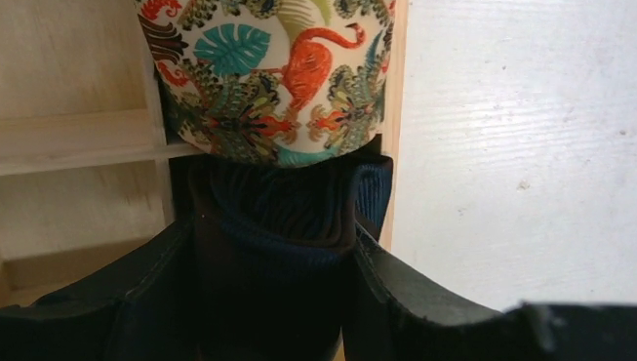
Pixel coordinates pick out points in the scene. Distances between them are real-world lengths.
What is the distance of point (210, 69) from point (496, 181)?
7.75 inches

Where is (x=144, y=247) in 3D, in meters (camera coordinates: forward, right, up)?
(0.104, -0.044, -0.017)

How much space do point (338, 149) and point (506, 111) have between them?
0.156 metres

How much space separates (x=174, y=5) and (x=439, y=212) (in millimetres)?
189

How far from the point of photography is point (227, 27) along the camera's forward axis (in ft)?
0.295

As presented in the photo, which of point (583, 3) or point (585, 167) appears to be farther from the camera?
point (585, 167)

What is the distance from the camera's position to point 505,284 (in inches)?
11.08

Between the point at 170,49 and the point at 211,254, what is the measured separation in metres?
0.052

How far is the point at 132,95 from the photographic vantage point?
0.162m

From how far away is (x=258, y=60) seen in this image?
0.093 meters

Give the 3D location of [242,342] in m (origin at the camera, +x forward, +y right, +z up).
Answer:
(0.115, -0.021, -0.045)

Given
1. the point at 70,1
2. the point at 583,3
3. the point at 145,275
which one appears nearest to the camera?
the point at 145,275

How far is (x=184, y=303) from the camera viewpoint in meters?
0.105

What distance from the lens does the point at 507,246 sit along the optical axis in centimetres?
26.9

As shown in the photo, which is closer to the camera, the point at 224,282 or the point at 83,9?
the point at 224,282

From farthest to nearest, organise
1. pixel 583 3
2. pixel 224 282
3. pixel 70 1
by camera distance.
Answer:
pixel 583 3 > pixel 70 1 > pixel 224 282

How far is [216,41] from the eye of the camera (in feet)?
0.300

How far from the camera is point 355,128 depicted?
10.8 cm

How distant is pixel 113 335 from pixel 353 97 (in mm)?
72

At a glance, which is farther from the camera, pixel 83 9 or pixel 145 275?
pixel 83 9

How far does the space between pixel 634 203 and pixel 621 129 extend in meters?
0.062

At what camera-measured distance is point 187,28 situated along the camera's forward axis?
0.091 metres

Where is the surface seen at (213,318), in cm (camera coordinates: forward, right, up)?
(11.6, -2.9, -3.8)
